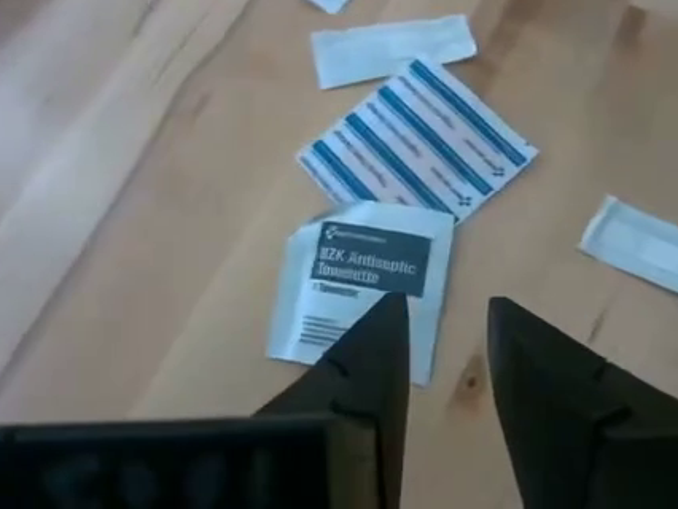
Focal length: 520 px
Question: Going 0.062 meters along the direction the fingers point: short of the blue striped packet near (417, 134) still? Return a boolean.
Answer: True

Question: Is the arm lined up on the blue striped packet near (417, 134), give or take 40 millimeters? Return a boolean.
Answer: True

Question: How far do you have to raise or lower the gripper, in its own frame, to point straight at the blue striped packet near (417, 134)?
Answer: Up 0.023 meters

